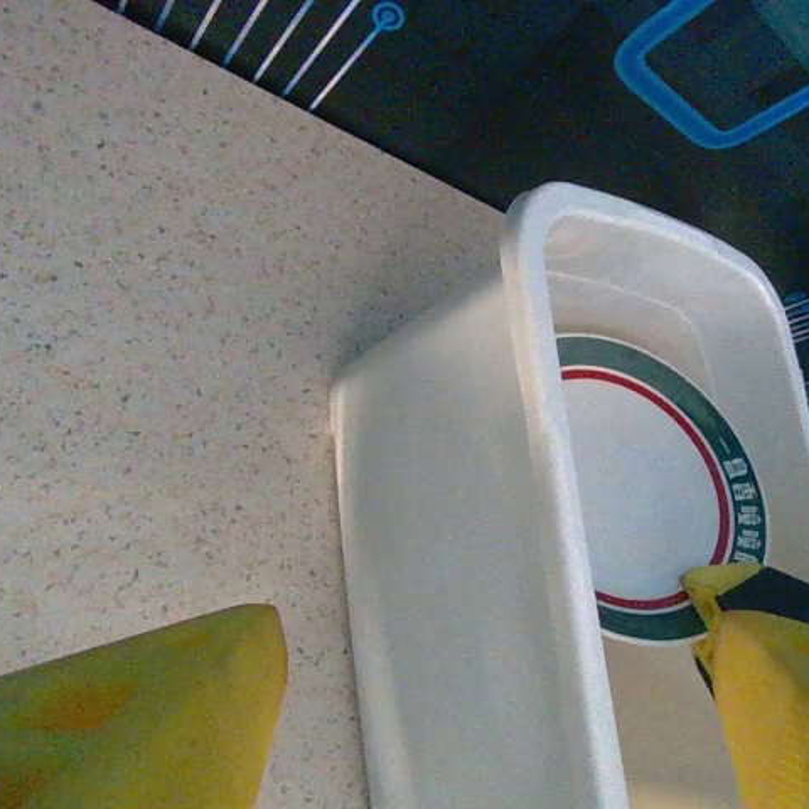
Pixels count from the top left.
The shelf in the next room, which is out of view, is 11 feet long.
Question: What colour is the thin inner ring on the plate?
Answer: The thin inner ring is red.

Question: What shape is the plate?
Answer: The plate is round.

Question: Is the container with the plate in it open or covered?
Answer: It is open at the top, with no lid on it.

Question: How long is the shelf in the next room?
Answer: The shelf in the next room is 11 feet long.

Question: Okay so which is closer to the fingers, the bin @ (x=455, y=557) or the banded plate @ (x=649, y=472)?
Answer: bin

